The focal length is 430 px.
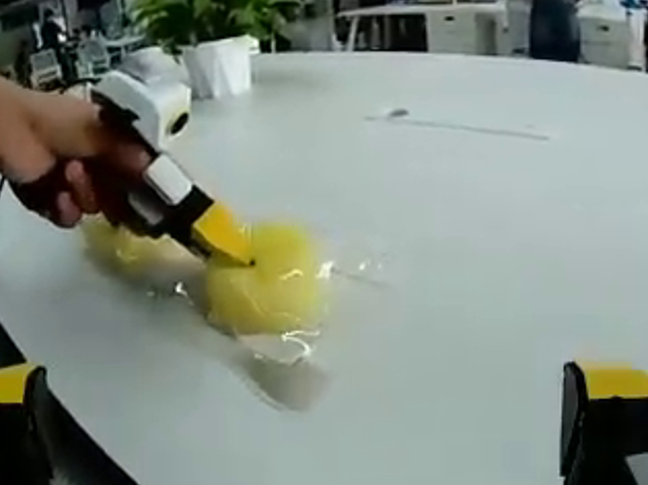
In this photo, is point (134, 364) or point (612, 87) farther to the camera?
point (612, 87)

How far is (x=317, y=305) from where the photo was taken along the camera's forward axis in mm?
294

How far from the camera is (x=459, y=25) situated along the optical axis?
278.9cm

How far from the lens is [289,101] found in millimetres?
803

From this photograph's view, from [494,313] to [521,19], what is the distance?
3117mm

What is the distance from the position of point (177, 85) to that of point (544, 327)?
329 mm

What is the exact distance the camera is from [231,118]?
2.450ft

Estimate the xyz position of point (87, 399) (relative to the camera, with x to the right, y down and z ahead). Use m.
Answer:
(-0.147, 0.105, 0.234)

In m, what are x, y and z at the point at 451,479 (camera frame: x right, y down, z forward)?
(0.061, 0.115, 0.179)

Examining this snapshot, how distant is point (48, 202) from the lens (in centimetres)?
27.7

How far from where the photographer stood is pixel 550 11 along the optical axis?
2.104 m

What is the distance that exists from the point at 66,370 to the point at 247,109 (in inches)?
24.65

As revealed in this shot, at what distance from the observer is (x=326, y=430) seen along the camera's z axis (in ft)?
0.701

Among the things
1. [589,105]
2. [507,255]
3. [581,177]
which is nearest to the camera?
[507,255]

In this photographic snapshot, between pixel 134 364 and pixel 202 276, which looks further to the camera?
pixel 202 276

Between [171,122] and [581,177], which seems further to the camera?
[581,177]

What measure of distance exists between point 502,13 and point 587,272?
3201 millimetres

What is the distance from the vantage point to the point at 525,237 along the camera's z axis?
13.31 inches

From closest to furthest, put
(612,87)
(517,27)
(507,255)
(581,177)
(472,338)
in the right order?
(472,338)
(507,255)
(581,177)
(612,87)
(517,27)

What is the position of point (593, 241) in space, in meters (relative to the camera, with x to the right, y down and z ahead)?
(0.226, 0.006, 0.315)

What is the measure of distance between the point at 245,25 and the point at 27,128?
681mm

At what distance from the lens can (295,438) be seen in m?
0.211

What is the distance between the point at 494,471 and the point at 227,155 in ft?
1.678
